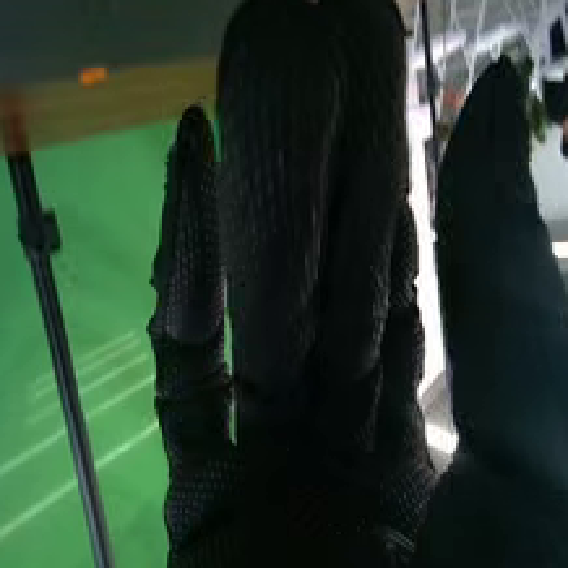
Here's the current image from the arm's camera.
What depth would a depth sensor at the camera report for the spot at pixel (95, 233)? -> 1.048 meters
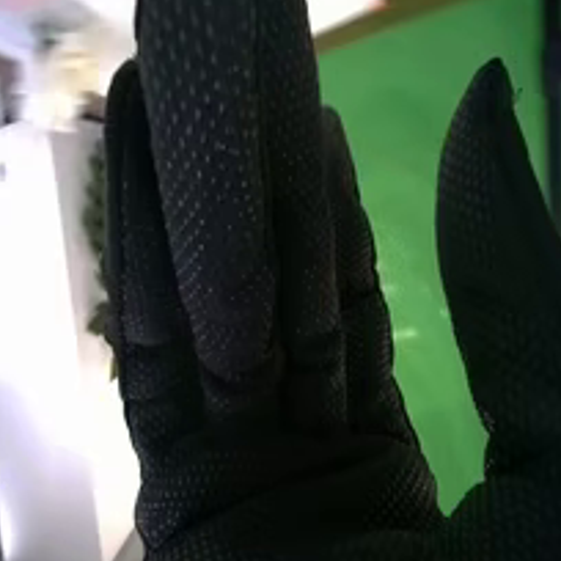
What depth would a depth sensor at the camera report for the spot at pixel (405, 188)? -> 1.125 meters
